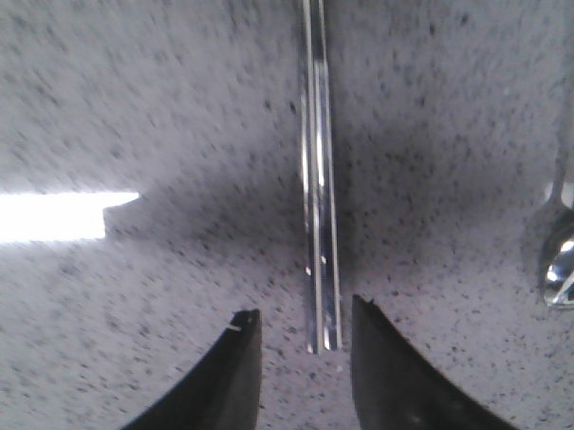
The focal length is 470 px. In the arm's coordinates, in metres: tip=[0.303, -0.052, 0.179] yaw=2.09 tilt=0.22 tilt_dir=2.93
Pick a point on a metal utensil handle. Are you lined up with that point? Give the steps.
Metal utensil handle: at (324, 317)
Where the gripper would land: (285, 265)
Offset right in the image ≈ 0.015 m
Offset up in the image ≈ -0.024 m
Image right, in the arm's axes = (cos(yaw), sin(yaw)) = (cos(2.09), sin(2.09)) = (-0.496, 0.868)
Image up, in the arm's axes = (-sin(yaw), cos(yaw)) = (-0.868, -0.496)
Move = offset right * image right + offset up * image up = 0.015 * (-0.496, 0.868) + (-0.024) * (-0.868, -0.496) = (0.013, 0.025) m
New position = tip + move = (0.303, -0.052) + (0.013, 0.025) = (0.316, -0.027) m
Length of the move = sqrt(0.013^2 + 0.025^2) = 0.028 m
Lined up (within 0.02 m)? 0.028 >= 0.02, so no
